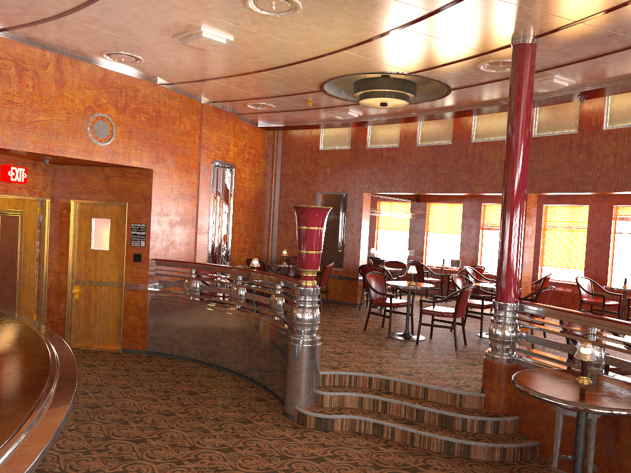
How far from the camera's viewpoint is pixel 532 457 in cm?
456

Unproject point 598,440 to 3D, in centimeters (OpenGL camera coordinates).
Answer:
(211, -147, -409)

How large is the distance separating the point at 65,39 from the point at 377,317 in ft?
19.0

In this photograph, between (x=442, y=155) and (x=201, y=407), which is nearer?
(x=201, y=407)

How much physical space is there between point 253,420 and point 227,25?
11.9 feet

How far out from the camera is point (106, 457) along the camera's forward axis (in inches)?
164

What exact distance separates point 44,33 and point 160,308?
3.49 m

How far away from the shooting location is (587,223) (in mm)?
9834

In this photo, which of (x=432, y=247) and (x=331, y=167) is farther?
(x=432, y=247)

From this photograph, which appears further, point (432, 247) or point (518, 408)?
point (432, 247)

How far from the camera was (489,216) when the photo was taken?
36.7 feet

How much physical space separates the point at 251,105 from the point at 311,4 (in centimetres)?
425

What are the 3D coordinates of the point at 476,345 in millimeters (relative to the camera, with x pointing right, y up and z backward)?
(2069, -1312, -7043)

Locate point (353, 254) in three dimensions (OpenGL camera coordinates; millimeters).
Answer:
(687, -181, -9913)

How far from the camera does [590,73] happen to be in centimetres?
578

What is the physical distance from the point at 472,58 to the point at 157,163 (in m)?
4.13

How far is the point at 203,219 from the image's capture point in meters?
8.31

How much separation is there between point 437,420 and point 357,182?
5.69 meters

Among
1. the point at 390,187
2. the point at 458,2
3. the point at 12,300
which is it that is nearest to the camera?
the point at 458,2

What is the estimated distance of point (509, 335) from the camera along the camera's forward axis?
486cm

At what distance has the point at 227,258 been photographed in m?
9.10

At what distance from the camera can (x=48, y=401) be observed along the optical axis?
2389 millimetres

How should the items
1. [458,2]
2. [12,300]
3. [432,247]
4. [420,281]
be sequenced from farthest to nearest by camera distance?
[432,247], [420,281], [12,300], [458,2]
